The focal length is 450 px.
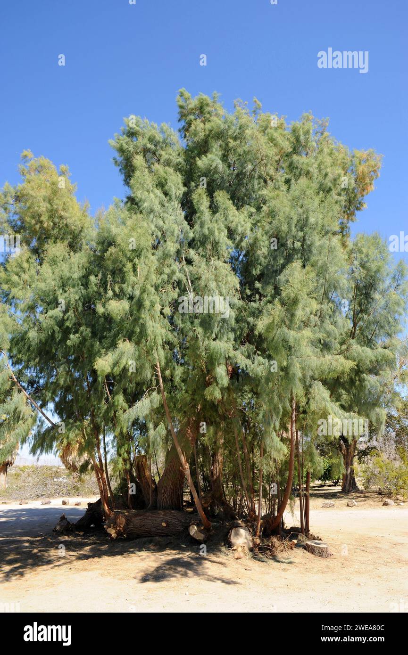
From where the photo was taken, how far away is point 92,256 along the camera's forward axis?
8766 mm

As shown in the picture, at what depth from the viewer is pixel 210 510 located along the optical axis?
9531 millimetres

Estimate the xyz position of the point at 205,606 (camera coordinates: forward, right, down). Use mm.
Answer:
(5027, 16, 3148)

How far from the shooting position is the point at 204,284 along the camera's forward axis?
732cm

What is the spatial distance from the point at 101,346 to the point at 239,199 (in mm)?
3899

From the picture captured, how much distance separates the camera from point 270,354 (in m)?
6.99

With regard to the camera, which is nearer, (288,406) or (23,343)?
(288,406)

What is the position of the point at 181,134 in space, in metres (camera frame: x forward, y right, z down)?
(9.89, -0.49, -4.28)

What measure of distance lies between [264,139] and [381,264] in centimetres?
328

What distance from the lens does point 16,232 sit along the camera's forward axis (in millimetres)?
9945

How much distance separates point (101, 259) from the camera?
8.55 meters

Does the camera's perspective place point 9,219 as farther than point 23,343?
Yes

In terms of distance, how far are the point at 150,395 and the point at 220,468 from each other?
2.65 m

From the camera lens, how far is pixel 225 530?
27.2ft

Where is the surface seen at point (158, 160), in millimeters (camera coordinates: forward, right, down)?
(9312, -955, -3479)

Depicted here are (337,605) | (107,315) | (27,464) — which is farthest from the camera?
(27,464)

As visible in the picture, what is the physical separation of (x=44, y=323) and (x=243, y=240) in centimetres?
399

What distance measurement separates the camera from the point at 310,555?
7.86 metres

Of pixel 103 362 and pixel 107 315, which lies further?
pixel 107 315

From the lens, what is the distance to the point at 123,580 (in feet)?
21.1

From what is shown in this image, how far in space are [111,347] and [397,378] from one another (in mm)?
6146

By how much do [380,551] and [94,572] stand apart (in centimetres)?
521

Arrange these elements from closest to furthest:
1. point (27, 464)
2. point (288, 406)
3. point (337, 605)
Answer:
point (337, 605)
point (288, 406)
point (27, 464)
